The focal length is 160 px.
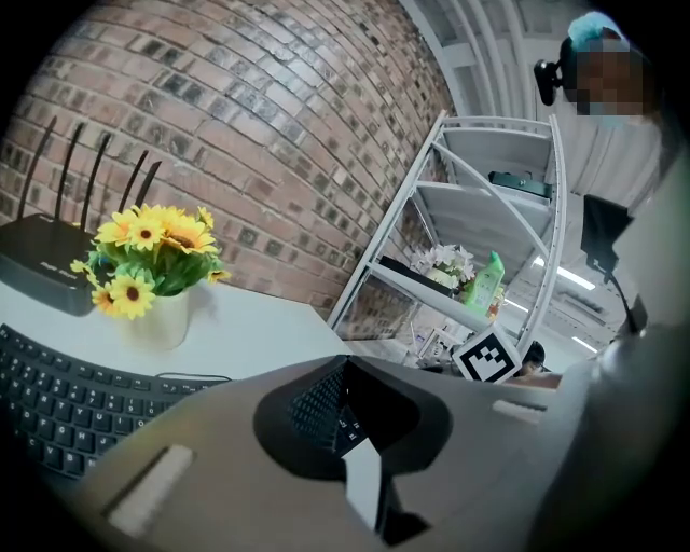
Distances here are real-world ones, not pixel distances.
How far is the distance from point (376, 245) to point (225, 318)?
54.8cm

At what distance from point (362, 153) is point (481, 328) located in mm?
665

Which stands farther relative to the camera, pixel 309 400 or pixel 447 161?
pixel 447 161

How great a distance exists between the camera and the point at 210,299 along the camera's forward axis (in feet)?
1.00

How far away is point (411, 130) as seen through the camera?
0.58 m

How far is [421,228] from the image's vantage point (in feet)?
3.03

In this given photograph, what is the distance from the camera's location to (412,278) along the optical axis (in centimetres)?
56.9

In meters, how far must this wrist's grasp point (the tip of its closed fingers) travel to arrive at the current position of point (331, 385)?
0.04

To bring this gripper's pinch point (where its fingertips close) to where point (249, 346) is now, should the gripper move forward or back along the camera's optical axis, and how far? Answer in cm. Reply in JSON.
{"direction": "forward", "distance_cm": 14.5}

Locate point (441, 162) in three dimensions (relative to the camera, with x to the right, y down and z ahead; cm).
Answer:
(62.5, -71.6, 81.5)

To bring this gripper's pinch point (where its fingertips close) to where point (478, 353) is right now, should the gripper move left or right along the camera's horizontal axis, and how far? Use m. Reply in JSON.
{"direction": "right", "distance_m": 0.152}

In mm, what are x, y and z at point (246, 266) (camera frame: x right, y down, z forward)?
(-270, -24, 421)

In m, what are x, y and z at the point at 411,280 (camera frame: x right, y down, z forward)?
(0.229, 0.018, 0.518)

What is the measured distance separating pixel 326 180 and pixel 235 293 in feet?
1.39

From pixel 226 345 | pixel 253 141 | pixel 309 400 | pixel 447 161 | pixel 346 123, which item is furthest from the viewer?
pixel 447 161

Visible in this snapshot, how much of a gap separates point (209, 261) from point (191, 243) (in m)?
0.03

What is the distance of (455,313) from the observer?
1.338 ft

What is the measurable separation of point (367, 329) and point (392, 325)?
0.35 m

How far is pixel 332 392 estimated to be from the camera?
0.261ft

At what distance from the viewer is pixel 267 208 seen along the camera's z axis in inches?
15.62

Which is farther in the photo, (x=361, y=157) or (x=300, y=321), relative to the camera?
(x=361, y=157)

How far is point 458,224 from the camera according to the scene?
2.388 feet

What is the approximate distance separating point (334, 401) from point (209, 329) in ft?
0.89

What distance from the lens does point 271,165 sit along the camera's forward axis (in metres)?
0.35

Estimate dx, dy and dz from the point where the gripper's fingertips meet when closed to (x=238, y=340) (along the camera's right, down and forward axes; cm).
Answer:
(-19.4, 6.3, 14.3)

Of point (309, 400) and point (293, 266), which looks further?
point (293, 266)

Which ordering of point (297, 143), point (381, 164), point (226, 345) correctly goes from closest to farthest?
point (226, 345) → point (297, 143) → point (381, 164)
